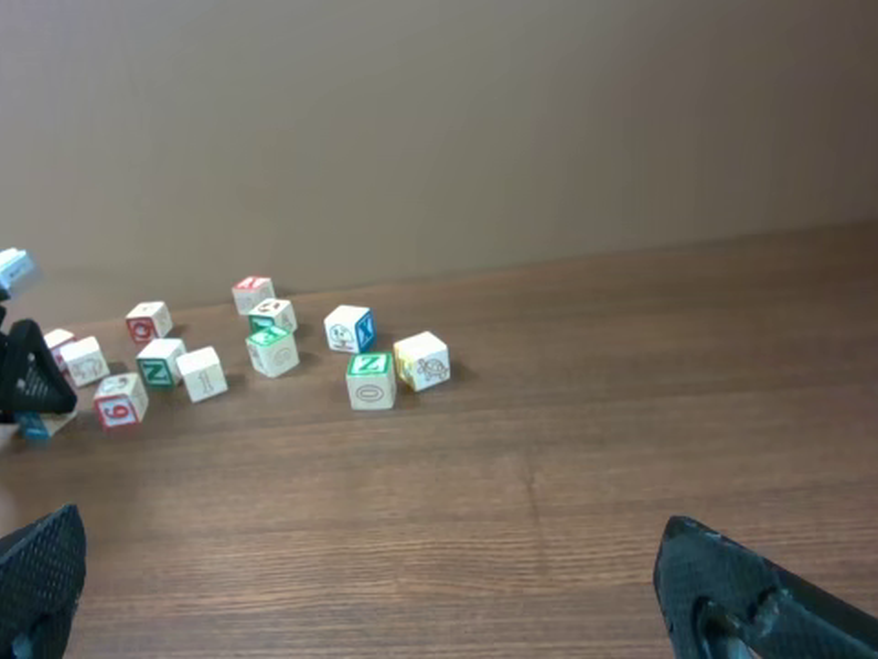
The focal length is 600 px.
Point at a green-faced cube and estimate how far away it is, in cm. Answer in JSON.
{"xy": [273, 350], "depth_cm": 49.2}
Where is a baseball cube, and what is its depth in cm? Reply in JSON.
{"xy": [350, 330], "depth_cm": 50.0}
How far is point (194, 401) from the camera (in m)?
0.480
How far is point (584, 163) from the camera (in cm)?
57.3
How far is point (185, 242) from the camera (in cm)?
61.8
